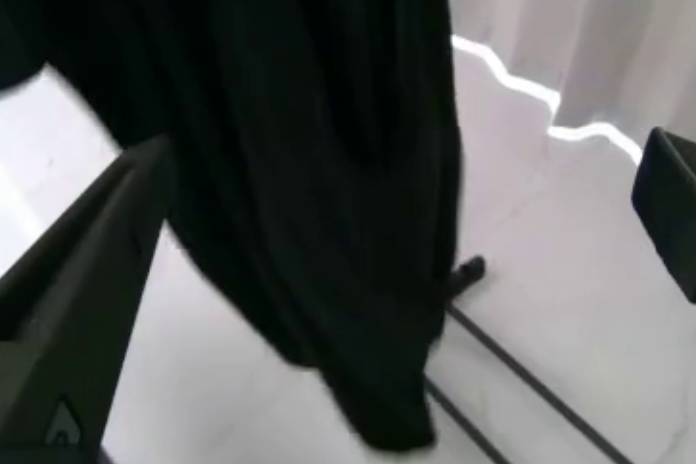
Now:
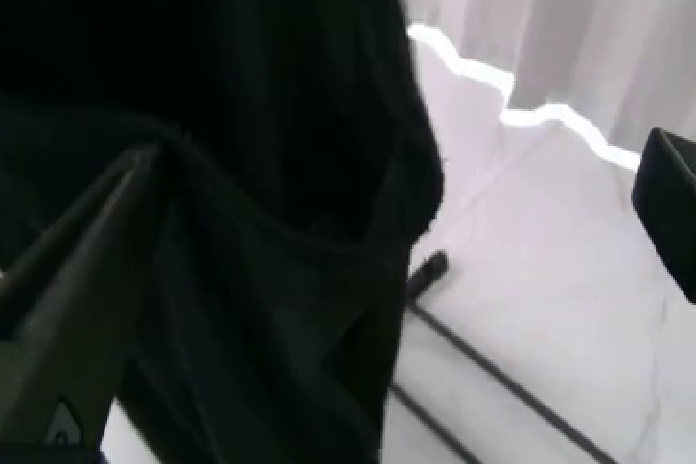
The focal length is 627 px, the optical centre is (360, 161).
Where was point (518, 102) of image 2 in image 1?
[564, 119]
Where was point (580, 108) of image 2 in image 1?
[624, 128]
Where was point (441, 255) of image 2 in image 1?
[479, 261]
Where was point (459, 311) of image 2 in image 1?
[494, 315]
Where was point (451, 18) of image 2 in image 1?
[502, 36]
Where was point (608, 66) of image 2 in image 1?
[655, 88]
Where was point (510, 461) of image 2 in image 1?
[536, 462]
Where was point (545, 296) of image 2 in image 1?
[579, 308]
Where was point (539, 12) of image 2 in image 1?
[589, 33]
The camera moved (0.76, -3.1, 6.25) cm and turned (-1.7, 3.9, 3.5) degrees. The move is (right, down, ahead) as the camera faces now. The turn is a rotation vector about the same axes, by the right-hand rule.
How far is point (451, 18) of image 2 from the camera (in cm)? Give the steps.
In image 1: (502, 36)
Lens distortion: small
Corrected for the turn = (502, 36) rotated by (1.7, -3.9, -3.5) degrees = (450, 11)
Shift in y = 11 − 18 = -7 px, too small to triangulate
Depth by eye ≈ 159.5 cm
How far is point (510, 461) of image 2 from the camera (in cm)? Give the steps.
In image 1: (536, 462)
Lens distortion: small
Corrected for the turn = (536, 462) rotated by (1.7, -3.9, -3.5) degrees = (506, 425)
Shift in y = 425 − 461 = -36 px
Pixels from centre = 425 − 161 = 264 px
Depth = (focal length × move down − pixels from centre × move ahead) / shift = (627 × (-3.1) − 264 × 6.25) / (-36) = (-1943.7 − 1650) / (-36) = -3593.7 / (-36) = 99.8 cm
